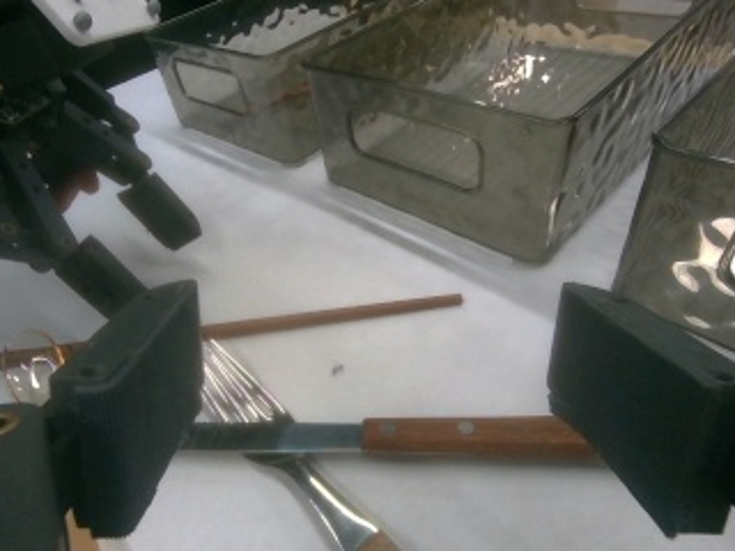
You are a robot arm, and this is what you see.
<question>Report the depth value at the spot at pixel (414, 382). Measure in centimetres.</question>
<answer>~20.7 cm</answer>
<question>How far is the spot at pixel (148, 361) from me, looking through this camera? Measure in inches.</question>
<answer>~2.8 in</answer>
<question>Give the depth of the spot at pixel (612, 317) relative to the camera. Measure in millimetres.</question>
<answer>~85 mm</answer>
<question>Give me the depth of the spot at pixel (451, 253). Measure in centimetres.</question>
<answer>~26.2 cm</answer>
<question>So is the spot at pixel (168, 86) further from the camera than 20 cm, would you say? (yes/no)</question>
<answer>yes</answer>
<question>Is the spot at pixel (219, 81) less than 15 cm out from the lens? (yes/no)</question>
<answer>no</answer>
